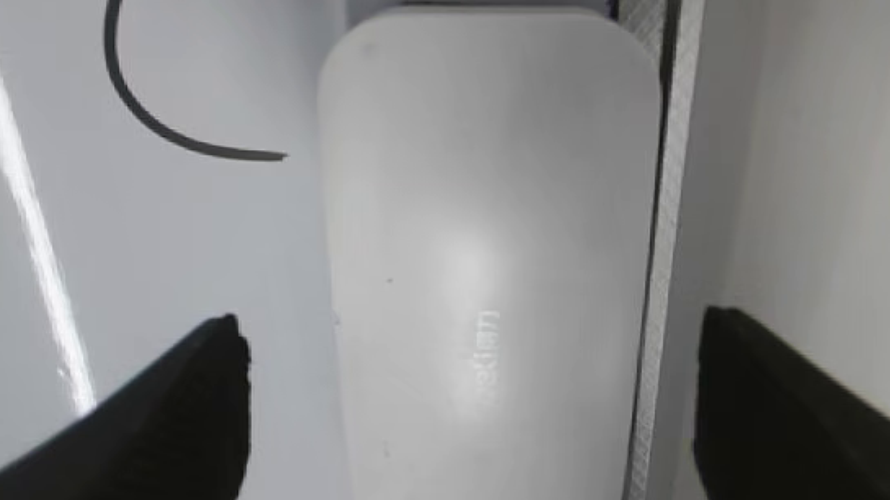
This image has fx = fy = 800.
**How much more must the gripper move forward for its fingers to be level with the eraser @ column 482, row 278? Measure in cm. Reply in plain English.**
That'd be 3.2 centimeters.

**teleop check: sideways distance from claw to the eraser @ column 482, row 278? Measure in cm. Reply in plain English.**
0.3 centimeters to the right.

